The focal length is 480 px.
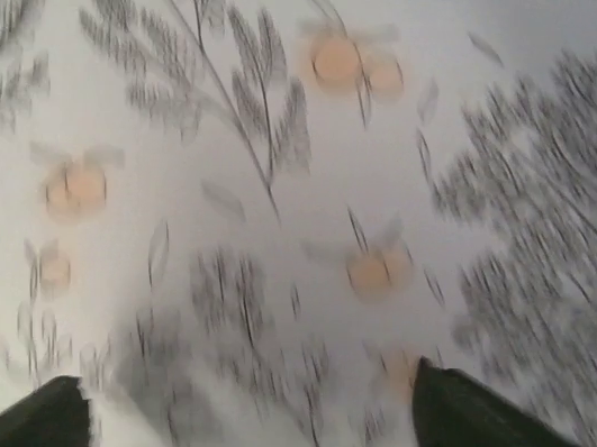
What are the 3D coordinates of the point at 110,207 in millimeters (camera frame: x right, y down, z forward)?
(-41, -4, 102)

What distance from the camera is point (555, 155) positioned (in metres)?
0.116

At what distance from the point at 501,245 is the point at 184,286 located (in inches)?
2.90

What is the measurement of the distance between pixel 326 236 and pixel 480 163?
0.039 meters

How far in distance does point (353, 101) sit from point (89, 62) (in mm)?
57

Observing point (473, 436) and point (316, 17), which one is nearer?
point (473, 436)

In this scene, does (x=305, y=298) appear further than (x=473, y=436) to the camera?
Yes

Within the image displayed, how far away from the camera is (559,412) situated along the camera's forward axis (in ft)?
0.406

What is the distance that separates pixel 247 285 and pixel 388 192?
1.49 inches

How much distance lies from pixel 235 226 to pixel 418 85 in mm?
51

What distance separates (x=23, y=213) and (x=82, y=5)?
0.046 metres

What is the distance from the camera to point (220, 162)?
105 millimetres

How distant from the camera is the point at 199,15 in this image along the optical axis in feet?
0.330

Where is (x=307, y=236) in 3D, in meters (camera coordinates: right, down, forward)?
(0.002, 0.003, 0.109)

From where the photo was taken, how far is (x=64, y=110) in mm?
98

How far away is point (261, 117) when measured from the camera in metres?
0.105

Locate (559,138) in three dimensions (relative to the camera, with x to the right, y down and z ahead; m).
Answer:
(0.059, -0.019, 0.116)

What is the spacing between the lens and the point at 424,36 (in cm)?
10.9

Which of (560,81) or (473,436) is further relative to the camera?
(560,81)

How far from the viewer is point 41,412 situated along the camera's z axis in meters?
0.074

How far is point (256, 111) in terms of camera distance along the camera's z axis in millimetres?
105
